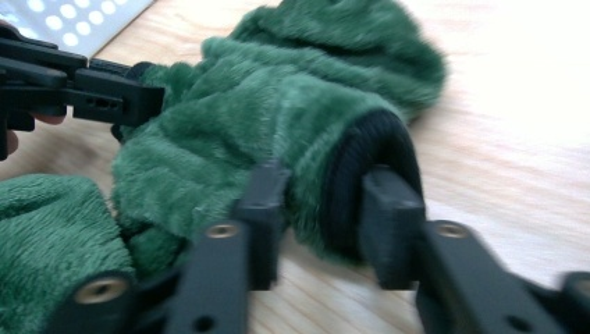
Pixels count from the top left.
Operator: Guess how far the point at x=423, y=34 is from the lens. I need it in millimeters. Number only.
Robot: 172
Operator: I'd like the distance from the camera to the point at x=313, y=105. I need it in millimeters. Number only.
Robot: 94
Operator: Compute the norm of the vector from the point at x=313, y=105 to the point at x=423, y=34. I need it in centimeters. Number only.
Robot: 11.8
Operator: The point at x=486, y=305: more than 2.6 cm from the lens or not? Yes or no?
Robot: yes
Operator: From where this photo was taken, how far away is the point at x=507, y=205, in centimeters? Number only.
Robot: 11.1
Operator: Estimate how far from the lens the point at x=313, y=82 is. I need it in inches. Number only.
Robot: 3.9
